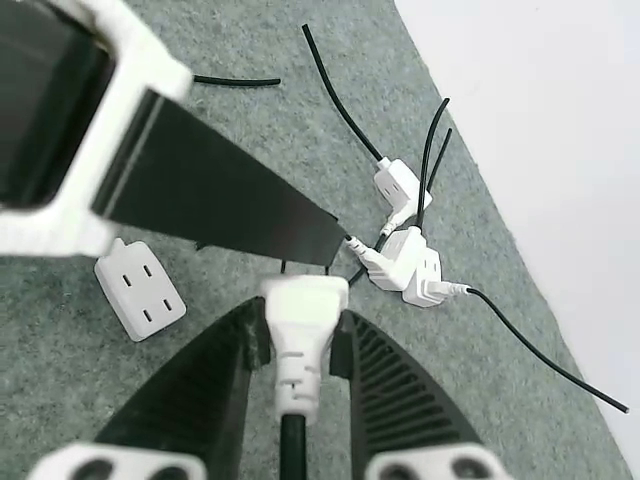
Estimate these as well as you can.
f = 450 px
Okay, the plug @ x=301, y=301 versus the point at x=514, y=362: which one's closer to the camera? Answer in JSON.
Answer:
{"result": "plug @ x=301, y=301"}
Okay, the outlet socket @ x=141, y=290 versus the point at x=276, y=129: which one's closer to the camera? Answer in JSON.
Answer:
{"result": "outlet socket @ x=141, y=290"}
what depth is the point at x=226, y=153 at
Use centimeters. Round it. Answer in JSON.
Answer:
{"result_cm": 9}
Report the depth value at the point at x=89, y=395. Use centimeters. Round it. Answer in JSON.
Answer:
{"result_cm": 24}
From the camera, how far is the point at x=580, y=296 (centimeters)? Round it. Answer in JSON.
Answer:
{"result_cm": 50}
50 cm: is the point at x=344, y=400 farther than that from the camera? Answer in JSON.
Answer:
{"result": false}
